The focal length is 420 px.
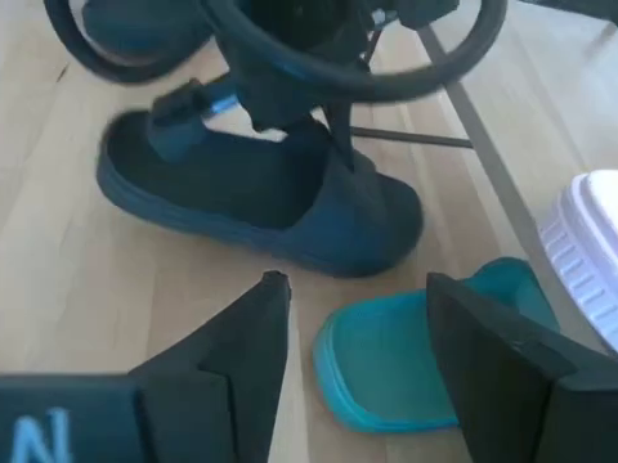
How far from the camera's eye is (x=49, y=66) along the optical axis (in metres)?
0.353

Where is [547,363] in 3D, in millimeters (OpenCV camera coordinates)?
(35, 19, 61)

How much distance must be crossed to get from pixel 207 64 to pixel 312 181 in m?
0.208

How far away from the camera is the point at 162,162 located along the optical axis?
9.82 inches

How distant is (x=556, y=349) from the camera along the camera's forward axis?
0.213 feet

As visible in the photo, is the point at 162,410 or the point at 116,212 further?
the point at 116,212

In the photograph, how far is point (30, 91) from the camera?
33.1 centimetres

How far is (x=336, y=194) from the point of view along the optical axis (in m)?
0.277

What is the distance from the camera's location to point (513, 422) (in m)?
0.066

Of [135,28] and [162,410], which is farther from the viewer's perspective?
[135,28]

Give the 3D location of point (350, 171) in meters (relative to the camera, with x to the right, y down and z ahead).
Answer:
(0.030, -0.043, 0.300)

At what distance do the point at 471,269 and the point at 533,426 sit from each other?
29.7 cm

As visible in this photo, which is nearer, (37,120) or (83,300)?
(83,300)

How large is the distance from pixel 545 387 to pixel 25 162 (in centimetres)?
33.6

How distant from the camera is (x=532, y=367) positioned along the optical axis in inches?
2.37

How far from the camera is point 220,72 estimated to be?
404 mm

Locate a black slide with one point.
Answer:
(262, 193)

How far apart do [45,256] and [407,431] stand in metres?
0.243
